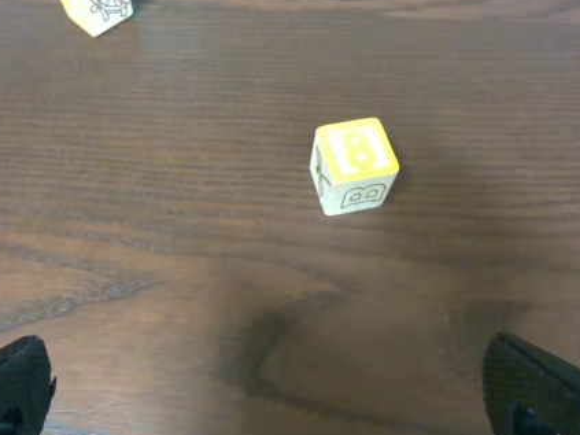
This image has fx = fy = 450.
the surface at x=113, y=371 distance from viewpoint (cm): 17.4
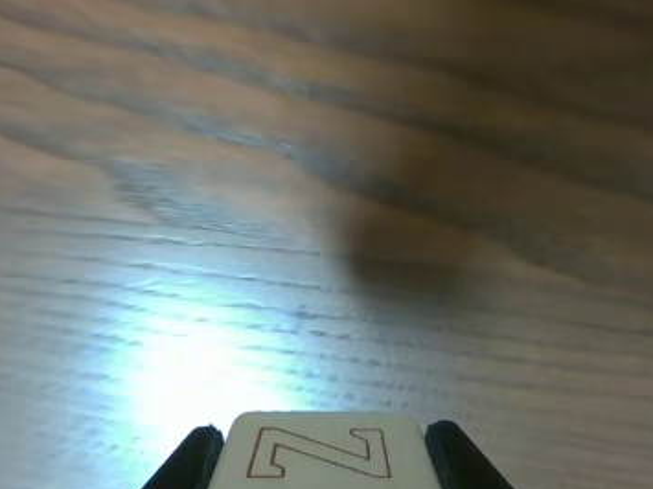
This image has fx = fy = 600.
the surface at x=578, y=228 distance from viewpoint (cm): 13.1
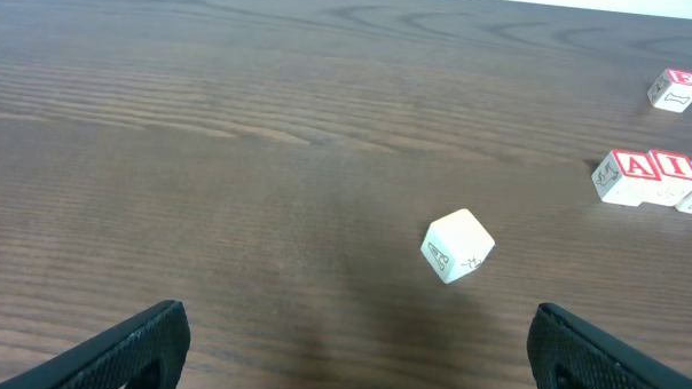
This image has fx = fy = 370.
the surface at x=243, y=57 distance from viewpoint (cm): 38.8
